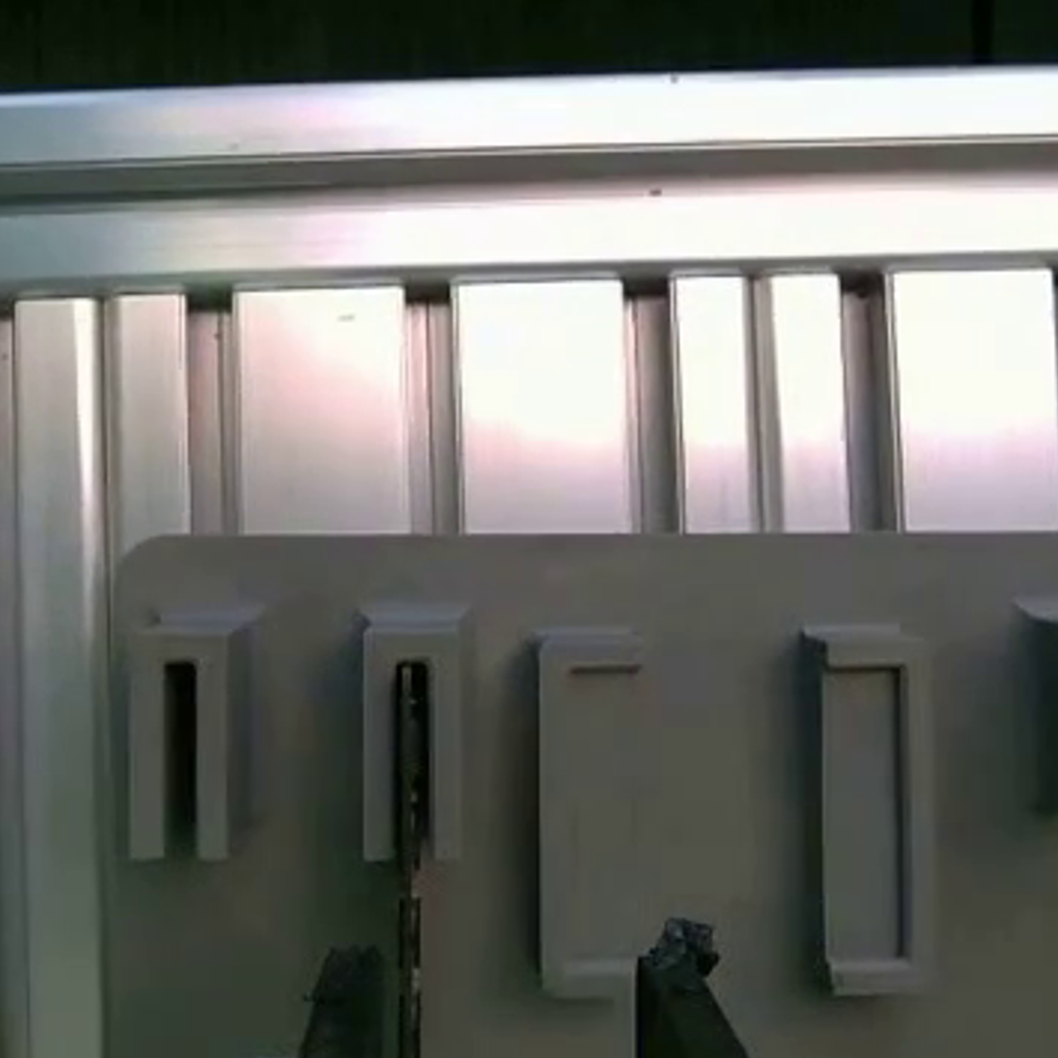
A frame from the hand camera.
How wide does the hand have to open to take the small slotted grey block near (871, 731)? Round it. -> 0.02 meters
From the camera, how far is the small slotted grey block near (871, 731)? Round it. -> 0.20 meters
